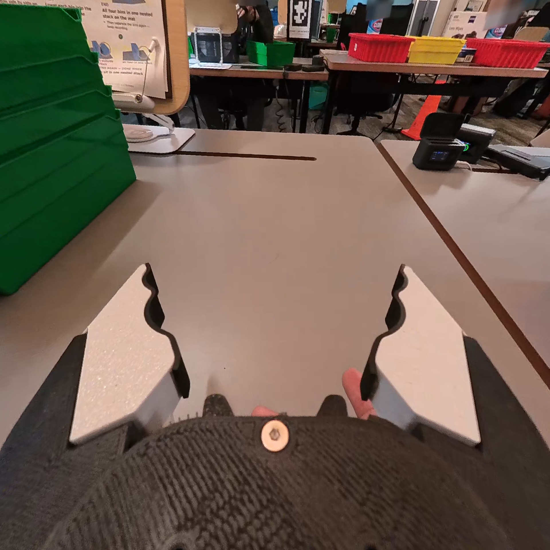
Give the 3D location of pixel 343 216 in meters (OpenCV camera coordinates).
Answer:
(0.105, -0.090, 0.354)

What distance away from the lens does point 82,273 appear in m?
0.260

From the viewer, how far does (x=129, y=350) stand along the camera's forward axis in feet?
0.237

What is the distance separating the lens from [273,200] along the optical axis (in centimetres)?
37.9

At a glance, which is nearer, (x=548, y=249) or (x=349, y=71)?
(x=548, y=249)

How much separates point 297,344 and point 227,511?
0.573 ft

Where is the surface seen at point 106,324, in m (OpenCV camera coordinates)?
(-0.059, 0.017, 0.081)

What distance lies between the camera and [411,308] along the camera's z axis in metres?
0.090

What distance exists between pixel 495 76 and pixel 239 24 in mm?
1582

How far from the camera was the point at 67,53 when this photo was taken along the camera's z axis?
0.858 feet

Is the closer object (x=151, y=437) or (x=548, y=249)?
(x=151, y=437)

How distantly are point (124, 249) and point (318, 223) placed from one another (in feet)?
0.858

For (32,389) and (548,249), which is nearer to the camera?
(32,389)

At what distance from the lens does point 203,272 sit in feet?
0.876

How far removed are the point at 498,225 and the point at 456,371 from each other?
0.425 meters

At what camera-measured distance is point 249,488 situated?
0.043 m

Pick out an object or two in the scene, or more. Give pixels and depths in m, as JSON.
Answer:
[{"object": "bins", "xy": [53, 143], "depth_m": 0.260}, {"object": "worktop", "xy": [267, 223], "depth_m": 0.336}]

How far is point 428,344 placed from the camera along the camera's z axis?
75 millimetres
